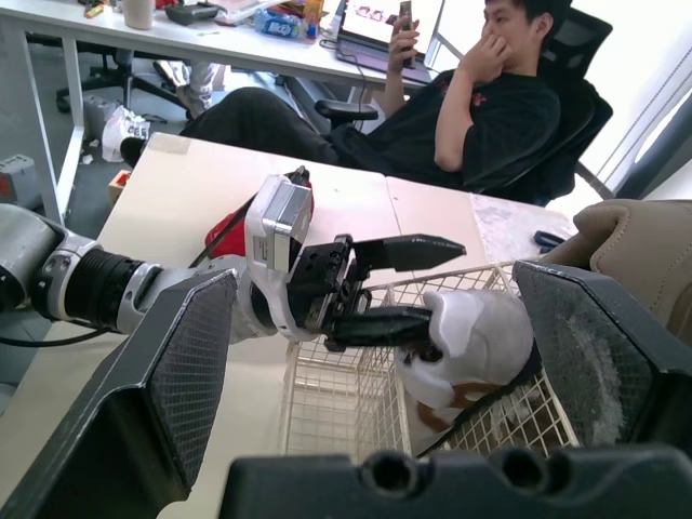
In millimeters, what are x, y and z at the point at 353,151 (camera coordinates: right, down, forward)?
(13, -276, 1077)

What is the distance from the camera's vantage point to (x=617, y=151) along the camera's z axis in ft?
3.303

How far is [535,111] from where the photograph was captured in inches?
37.31

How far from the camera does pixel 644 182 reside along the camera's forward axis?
0.928 metres

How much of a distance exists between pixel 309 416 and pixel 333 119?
3.356 feet

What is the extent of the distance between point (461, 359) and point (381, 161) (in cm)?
87.0

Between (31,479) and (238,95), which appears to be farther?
(238,95)

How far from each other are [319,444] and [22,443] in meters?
0.223

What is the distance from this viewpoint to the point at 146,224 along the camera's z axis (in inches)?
19.94

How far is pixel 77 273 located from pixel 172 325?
11.31 inches

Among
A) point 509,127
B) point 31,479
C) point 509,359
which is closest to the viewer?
point 31,479

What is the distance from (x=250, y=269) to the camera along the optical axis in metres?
0.246

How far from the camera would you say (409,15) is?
3.433 feet

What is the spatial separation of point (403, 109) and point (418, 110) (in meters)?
0.043

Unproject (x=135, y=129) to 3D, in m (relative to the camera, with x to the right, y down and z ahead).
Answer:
(-0.901, -0.557, 1.783)

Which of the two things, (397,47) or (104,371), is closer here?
(104,371)

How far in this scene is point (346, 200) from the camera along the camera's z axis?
664 mm

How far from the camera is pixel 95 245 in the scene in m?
0.325

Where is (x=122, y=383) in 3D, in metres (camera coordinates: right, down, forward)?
(-0.033, 0.018, 0.061)

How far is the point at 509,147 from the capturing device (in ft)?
3.072

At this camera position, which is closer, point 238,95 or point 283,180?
point 283,180

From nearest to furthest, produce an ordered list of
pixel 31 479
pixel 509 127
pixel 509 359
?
pixel 31 479
pixel 509 359
pixel 509 127

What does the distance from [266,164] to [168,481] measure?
0.644 meters
